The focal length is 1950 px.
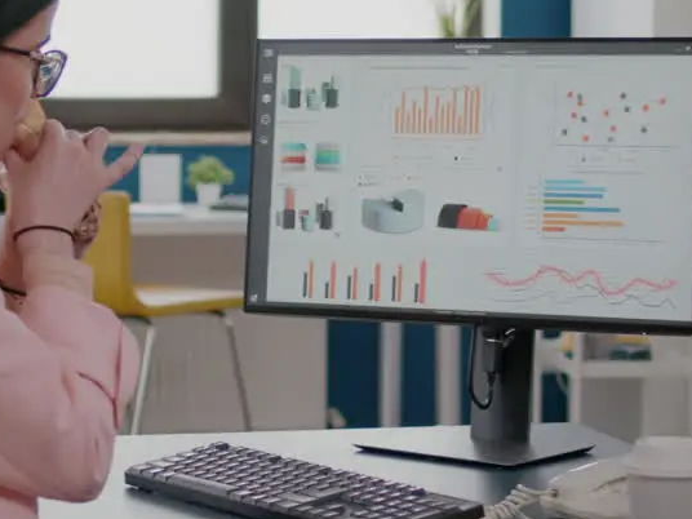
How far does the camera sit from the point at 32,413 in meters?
1.40

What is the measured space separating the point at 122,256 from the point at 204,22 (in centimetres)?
120

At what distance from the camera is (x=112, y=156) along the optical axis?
531 centimetres

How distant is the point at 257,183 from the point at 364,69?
17cm

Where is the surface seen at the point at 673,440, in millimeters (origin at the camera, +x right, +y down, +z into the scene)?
(261, 145, 1567)

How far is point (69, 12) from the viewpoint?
5.47 meters

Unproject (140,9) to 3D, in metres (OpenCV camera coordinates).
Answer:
(-0.59, -0.71, 5.52)

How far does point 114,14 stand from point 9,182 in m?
3.95

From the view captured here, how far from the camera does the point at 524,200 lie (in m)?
2.00

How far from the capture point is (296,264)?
2.09 meters

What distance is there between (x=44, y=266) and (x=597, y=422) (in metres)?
3.67

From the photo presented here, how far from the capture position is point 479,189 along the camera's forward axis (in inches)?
79.3

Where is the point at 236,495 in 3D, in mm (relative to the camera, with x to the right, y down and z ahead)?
(-97, 210, 1739)

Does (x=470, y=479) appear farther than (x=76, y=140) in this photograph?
Yes

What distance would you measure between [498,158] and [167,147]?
11.6 feet

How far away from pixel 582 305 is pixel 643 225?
0.33ft

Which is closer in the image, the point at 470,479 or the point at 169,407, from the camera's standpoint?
the point at 470,479

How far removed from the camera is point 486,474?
6.31ft

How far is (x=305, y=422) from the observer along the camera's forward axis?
5404mm

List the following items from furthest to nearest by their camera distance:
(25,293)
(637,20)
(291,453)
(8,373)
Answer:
1. (637,20)
2. (291,453)
3. (25,293)
4. (8,373)

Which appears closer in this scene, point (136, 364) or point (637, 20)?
point (136, 364)

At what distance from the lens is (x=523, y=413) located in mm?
2101

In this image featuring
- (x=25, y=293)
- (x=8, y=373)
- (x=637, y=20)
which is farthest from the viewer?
(x=637, y=20)
